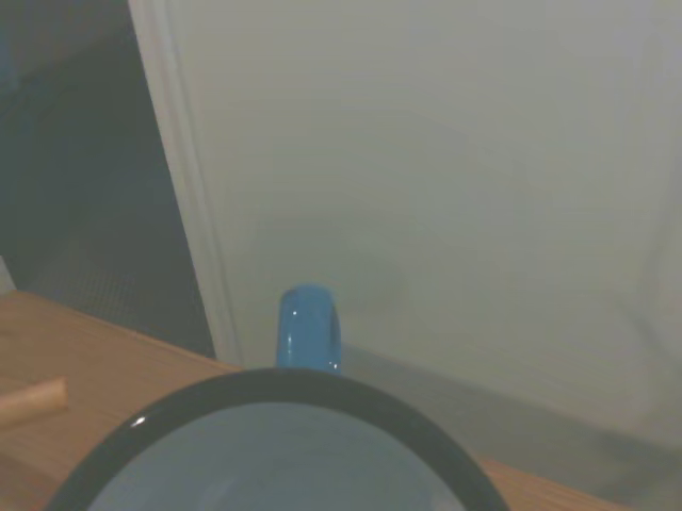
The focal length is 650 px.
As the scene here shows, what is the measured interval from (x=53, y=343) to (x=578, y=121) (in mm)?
474

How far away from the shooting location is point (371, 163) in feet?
2.36

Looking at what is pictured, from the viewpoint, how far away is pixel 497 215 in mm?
656

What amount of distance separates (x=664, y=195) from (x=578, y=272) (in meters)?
0.11

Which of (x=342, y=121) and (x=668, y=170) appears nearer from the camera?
(x=668, y=170)

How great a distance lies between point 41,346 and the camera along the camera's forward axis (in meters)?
0.54

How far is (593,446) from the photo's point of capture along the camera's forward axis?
735mm

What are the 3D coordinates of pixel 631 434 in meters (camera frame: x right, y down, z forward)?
(0.306, 0.185, 0.693)

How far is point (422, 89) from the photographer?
0.64 metres

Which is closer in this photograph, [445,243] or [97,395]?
[97,395]

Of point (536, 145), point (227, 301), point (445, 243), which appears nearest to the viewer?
point (536, 145)

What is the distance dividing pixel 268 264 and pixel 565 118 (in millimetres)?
483

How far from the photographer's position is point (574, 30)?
20.75 inches

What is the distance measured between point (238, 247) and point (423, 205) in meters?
0.34

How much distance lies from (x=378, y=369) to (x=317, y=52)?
1.412 ft

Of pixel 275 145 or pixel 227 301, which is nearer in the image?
pixel 275 145

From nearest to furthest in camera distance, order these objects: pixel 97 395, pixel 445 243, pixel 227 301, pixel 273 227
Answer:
pixel 97 395 → pixel 445 243 → pixel 273 227 → pixel 227 301

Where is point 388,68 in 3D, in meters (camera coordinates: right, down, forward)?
(0.048, -0.188, 0.646)

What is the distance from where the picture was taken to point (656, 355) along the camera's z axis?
24.68 inches

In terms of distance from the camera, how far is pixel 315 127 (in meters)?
0.74

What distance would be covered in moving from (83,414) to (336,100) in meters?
0.41

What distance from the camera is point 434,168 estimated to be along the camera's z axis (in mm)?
673

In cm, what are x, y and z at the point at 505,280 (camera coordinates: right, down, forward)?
(17.4, 2.3, 68.7)
